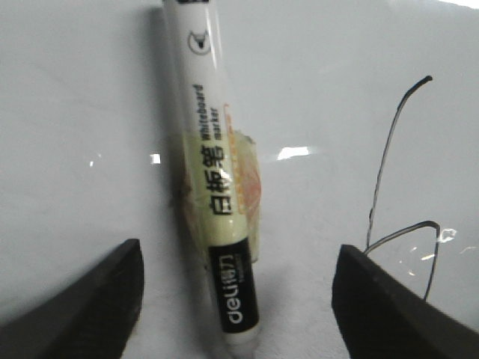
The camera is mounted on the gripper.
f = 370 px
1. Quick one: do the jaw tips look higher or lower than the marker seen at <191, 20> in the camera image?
lower
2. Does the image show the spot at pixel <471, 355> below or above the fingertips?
below
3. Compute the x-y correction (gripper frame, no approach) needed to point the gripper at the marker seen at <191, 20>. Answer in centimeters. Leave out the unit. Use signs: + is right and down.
-1.3, -7.3
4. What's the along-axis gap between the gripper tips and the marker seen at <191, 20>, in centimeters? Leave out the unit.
1.2
